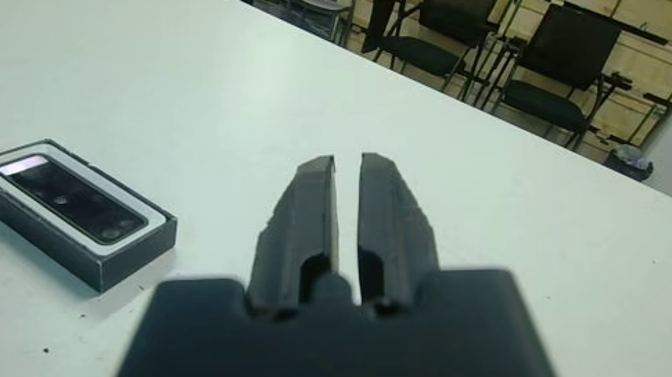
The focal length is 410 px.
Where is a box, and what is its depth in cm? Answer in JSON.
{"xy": [39, 234], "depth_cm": 21.0}
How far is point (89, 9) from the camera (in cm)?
51.5
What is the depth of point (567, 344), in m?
0.273
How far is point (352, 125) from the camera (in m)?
0.461
